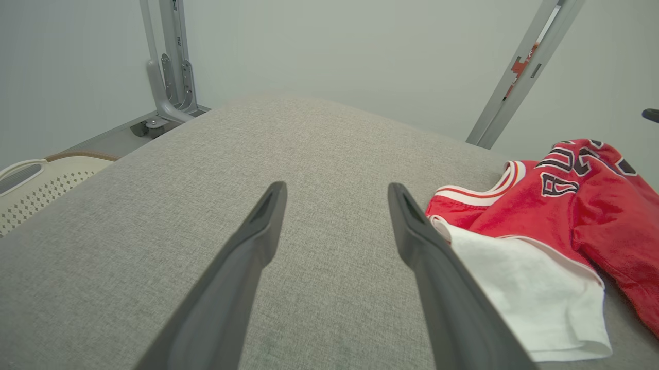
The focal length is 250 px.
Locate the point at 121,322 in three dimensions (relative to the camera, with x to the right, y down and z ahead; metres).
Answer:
(-0.135, 0.096, 0.157)

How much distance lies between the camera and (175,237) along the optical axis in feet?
0.66

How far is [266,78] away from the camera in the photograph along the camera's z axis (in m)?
0.83

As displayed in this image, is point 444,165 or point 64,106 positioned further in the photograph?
point 64,106

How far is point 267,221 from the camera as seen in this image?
3.27 inches

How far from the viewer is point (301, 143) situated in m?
0.33

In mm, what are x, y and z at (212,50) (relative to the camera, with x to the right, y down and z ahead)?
(-389, -427, 830)

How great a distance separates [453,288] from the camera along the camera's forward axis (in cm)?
6.1

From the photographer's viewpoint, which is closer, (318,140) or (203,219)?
(203,219)

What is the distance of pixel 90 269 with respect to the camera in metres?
0.18

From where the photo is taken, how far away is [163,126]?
86.3 centimetres

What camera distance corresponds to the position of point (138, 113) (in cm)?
79.6

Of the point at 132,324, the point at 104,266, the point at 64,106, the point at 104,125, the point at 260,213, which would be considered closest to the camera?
the point at 260,213

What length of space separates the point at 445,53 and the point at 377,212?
58.2 centimetres

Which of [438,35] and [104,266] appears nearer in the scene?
[104,266]

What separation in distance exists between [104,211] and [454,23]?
75.1 centimetres

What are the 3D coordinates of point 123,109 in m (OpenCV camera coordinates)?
(-0.621, -0.207, 0.743)

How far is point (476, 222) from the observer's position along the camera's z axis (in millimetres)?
237

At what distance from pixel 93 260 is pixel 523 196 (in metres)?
0.38

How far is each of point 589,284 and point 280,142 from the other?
1.090ft

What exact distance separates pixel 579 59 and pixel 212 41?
3.343 feet

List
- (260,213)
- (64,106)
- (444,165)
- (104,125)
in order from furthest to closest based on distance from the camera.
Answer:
(104,125) → (64,106) → (444,165) → (260,213)

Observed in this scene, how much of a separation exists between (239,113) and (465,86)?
0.59 metres
